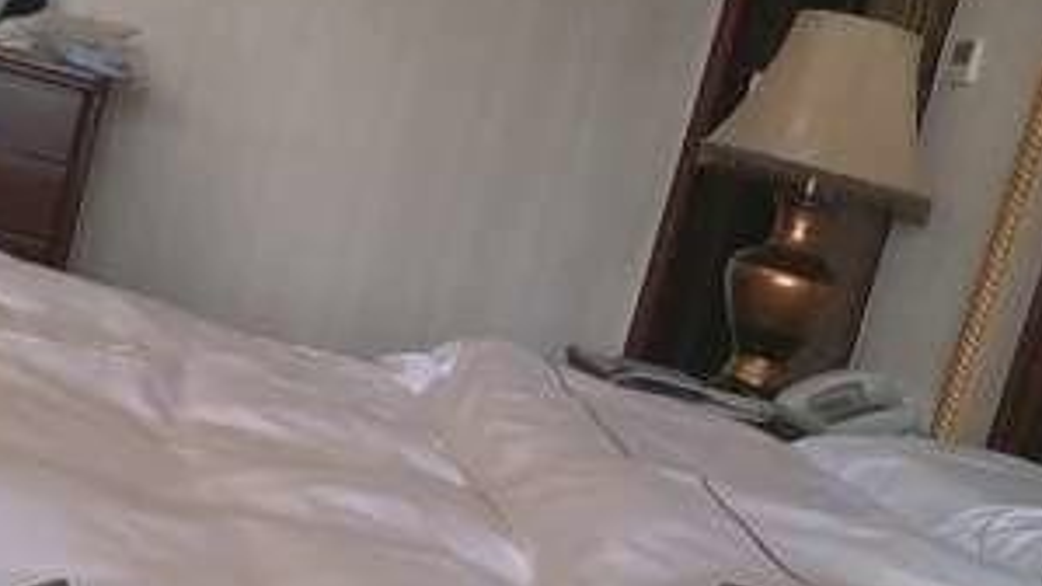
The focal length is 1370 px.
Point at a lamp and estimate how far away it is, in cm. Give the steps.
Pixel: (820, 127)
Opposite edges: (802, 12), (822, 311)
Size in the image = √((822 − 802)² + (311 − 12)²) = 300 px
Real size ≈ 56.7 cm
Depth = focal length × real size / size in the image = 1370 × 56.7 / 300 = 258.9 cm
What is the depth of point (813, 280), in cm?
255.6
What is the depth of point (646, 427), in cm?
147.8
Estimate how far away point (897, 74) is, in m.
2.482
